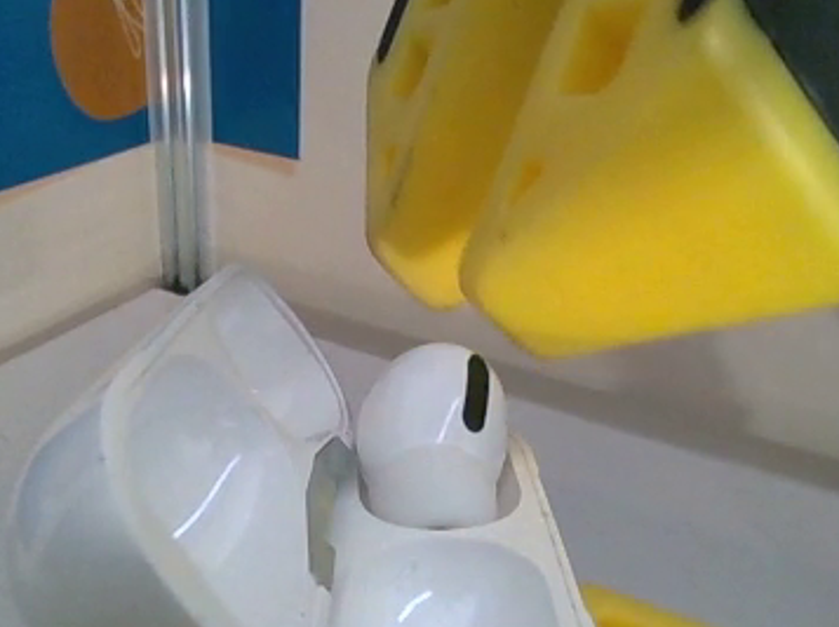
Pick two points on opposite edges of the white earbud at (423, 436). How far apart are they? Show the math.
Physical span: about 1.4 cm
Edges: (356, 436), (508, 436)
Span in pixels = 508 - 356 = 152 px
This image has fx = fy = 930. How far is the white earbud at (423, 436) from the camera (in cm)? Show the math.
Distance from the camera = focal length * physical span / span in pixels = 930 * 1.4 / 152 = 8.6 cm
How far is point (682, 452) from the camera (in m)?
0.67
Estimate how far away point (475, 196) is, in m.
0.12
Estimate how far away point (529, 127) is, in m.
0.09
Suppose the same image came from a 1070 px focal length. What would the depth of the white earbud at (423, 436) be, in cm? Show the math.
Distance from the camera = focal length * physical span / span in pixels = 1070 * 1.4 / 152 = 9.9 cm
